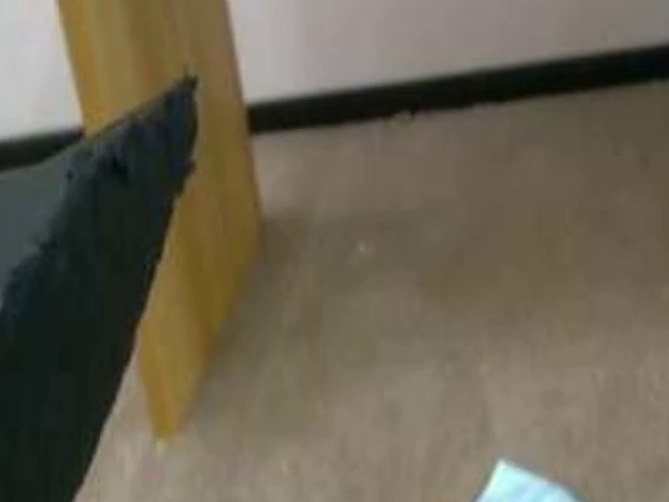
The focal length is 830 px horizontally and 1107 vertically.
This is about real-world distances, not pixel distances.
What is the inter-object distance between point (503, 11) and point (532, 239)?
0.414 meters

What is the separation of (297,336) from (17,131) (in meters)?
0.795

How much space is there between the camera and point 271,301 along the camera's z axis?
42.74 inches

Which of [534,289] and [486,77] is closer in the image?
[534,289]

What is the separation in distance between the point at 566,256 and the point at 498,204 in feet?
0.491

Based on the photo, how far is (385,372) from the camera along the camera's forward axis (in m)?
0.925

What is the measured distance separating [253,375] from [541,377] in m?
0.327

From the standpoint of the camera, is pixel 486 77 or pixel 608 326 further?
pixel 486 77

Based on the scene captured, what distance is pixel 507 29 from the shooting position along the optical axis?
4.432 feet

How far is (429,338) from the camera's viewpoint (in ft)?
3.124

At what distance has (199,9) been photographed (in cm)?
104.7

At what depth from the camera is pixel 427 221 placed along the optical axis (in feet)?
3.752

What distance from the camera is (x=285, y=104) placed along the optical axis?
4.785 feet

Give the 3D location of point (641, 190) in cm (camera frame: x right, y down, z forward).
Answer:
(42.3, -6.0, 108.3)

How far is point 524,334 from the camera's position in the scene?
91.7 cm

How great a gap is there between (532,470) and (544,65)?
2.371 ft

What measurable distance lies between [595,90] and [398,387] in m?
0.664

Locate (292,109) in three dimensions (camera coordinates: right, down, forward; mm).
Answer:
(-70, -188, 1458)

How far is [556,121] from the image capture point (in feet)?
4.246

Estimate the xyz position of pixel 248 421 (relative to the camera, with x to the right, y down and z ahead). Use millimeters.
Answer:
(-87, 133, 923)
